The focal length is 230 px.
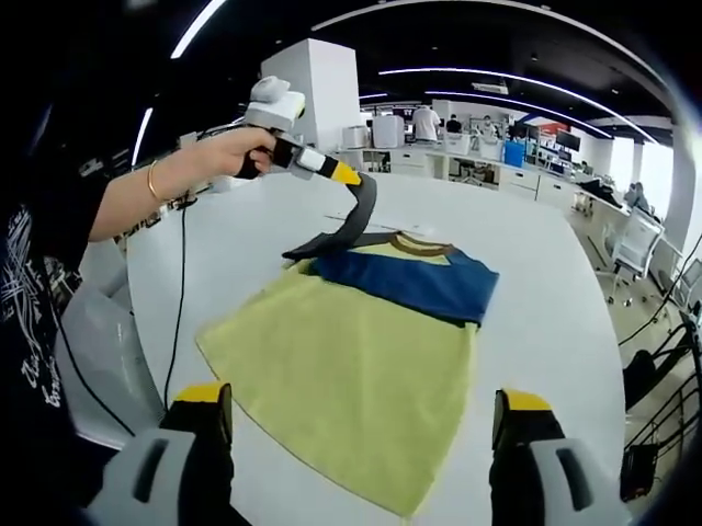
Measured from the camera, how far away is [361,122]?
2.805m

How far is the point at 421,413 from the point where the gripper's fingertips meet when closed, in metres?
0.117

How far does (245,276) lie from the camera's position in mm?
420

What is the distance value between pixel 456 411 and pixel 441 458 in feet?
0.177

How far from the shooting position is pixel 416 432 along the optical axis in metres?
0.184

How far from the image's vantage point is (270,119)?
20.6cm

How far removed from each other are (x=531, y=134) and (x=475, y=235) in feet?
18.731

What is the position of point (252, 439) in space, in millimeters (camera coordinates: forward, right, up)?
(178, -111, -163)

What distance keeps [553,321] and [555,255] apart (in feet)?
0.838

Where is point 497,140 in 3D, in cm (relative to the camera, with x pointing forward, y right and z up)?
(162.4, 131.2, 136.0)

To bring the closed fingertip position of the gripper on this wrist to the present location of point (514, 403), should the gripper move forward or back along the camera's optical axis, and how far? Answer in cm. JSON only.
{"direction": "back", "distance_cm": 5.2}

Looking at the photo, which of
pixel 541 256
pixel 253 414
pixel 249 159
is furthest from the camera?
pixel 541 256

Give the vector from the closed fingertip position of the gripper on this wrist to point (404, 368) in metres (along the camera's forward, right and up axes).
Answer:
(0.117, 0.038, -0.043)

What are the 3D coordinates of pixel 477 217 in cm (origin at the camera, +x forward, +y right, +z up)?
(58.1, 33.3, 18.4)

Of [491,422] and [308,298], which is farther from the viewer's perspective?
[308,298]

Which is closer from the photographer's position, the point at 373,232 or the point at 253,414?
the point at 253,414

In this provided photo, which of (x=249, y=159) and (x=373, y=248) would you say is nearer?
(x=249, y=159)

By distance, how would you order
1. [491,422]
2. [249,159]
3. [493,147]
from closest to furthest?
[491,422]
[249,159]
[493,147]

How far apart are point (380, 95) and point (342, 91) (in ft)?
13.844

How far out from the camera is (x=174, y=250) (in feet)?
1.920

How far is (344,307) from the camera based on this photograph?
333 millimetres

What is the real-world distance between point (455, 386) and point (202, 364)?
1.072 feet

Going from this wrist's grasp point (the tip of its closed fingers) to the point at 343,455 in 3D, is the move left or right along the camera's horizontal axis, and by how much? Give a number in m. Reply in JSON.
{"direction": "left", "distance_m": 0.027}

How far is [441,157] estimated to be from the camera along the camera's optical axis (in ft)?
8.000

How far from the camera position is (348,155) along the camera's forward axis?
268.6cm

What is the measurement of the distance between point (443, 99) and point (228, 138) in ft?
24.028

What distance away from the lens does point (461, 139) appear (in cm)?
175.0
